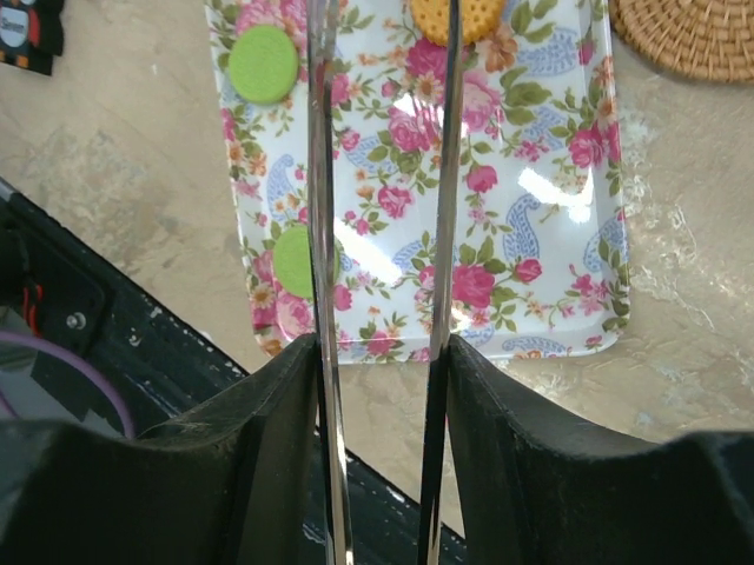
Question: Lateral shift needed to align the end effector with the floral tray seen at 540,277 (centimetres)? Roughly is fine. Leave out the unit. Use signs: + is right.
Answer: +8

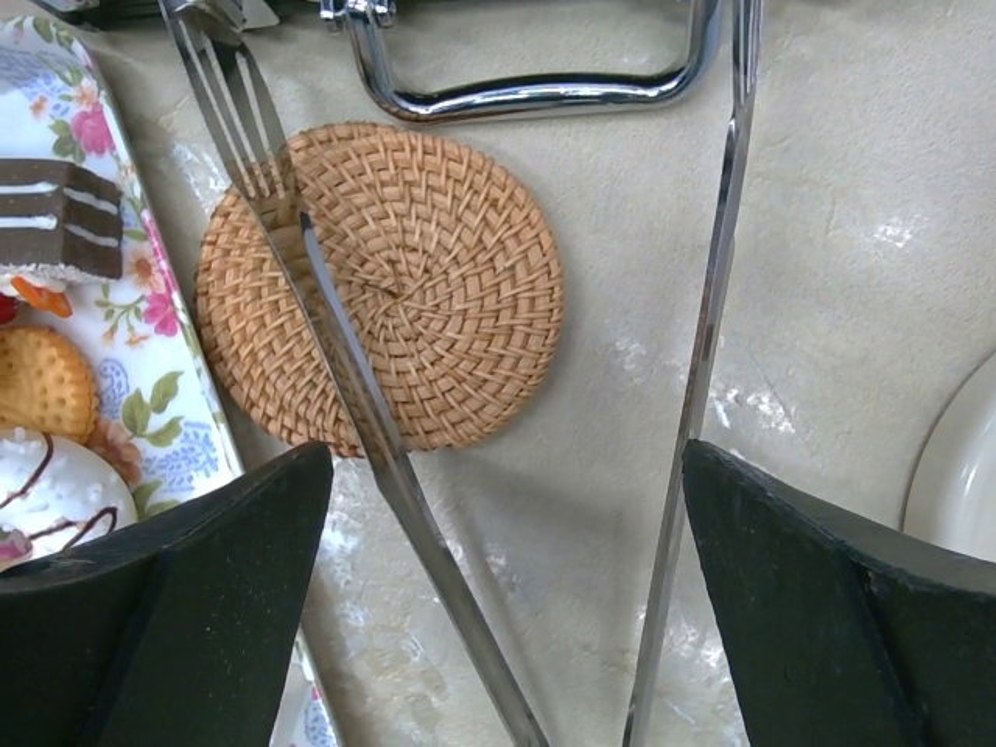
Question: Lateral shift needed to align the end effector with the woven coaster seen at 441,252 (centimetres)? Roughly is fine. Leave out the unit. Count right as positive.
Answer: -2

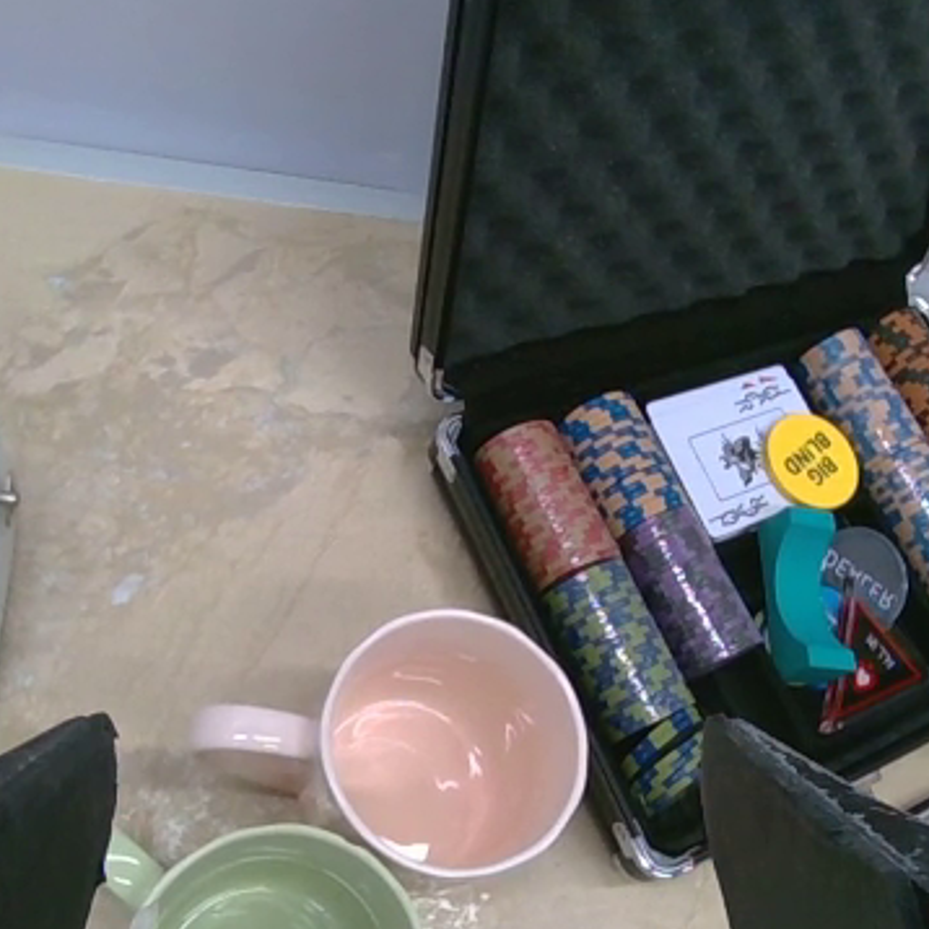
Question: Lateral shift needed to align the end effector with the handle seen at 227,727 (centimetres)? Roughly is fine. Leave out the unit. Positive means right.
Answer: -6

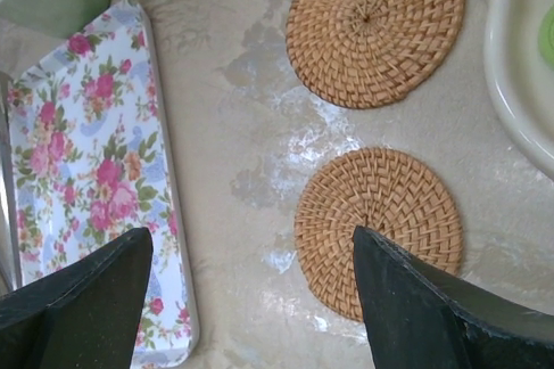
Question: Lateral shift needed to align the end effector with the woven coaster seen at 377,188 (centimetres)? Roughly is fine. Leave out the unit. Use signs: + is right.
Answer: +7

